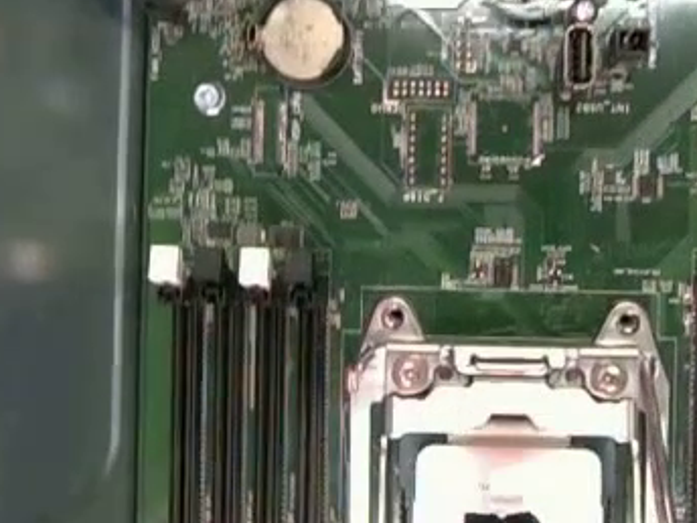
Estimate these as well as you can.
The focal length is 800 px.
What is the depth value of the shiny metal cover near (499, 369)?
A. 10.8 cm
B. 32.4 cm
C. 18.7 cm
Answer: C. 18.7 cm
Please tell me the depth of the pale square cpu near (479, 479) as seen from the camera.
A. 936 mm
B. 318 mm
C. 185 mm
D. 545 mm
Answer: C. 185 mm
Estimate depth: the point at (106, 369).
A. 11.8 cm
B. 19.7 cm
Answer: B. 19.7 cm
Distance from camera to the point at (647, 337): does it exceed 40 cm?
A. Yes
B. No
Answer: B. No
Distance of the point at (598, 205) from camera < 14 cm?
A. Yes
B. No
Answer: B. No
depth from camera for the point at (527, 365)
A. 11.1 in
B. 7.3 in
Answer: B. 7.3 in
